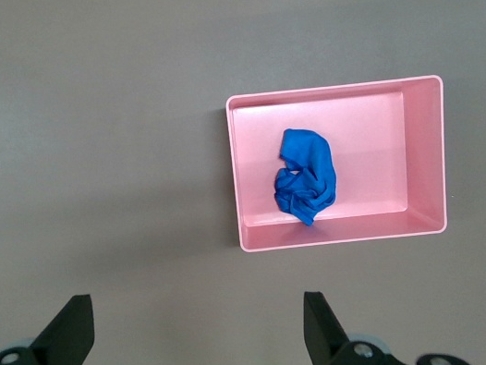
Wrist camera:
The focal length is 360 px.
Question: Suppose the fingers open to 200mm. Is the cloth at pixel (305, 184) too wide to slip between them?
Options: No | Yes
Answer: No

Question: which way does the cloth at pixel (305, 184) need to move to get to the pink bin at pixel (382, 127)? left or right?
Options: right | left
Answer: right

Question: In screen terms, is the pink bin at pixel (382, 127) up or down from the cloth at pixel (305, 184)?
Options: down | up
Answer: up

